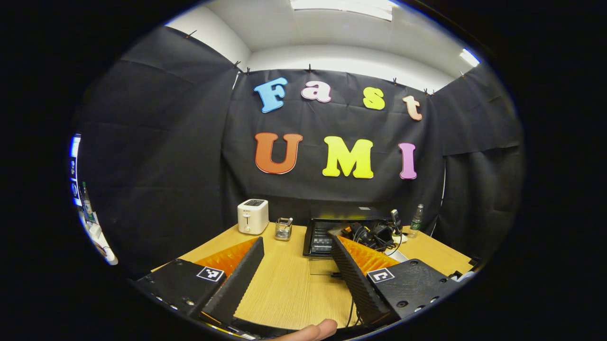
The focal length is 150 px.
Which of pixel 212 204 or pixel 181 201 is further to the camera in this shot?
pixel 212 204

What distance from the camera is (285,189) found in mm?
896

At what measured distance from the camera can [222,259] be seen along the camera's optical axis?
89 millimetres

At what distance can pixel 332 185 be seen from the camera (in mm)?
878

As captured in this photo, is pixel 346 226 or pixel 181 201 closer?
pixel 346 226

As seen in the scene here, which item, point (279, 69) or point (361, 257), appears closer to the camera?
point (361, 257)

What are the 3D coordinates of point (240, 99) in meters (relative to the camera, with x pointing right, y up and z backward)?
(-0.445, 0.619, -0.920)

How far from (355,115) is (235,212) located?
1.125m

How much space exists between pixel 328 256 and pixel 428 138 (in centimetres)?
111.3

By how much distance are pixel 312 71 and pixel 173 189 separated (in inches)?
53.36

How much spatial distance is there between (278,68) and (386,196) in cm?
142.8

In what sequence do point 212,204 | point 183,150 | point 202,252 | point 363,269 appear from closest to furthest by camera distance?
1. point 363,269
2. point 202,252
3. point 183,150
4. point 212,204

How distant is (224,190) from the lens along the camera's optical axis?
93.5 centimetres

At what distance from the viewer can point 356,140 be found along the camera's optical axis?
916 millimetres

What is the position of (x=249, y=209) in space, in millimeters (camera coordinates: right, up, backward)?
(-227, -176, -619)

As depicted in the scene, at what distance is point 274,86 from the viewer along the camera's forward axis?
98.2 cm

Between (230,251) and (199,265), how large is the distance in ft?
0.135

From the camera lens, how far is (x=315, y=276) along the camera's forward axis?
1.187ft

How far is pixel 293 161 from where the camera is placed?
3.003ft

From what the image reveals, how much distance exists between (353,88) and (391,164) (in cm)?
70.8

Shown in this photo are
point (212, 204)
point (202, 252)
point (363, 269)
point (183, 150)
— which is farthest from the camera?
point (212, 204)

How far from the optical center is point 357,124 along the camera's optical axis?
0.931 metres

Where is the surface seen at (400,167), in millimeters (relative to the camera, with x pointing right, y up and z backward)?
(654, 51, -848)
